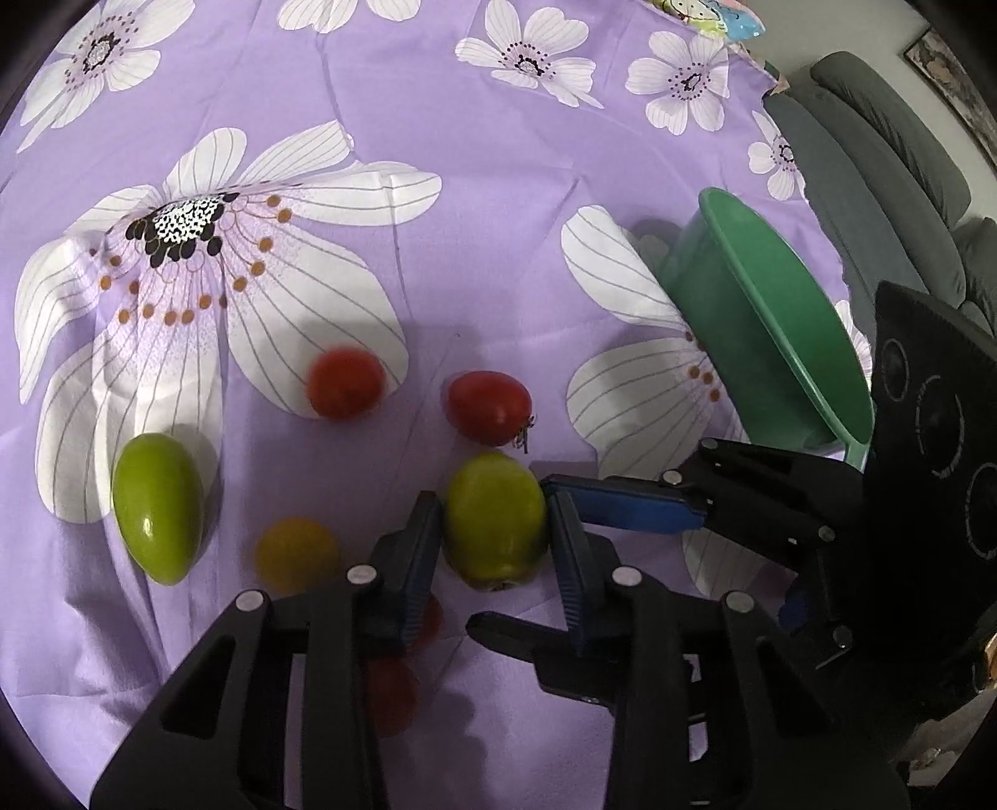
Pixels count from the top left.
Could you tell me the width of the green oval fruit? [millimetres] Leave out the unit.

30

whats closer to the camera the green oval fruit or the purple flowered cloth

green oval fruit

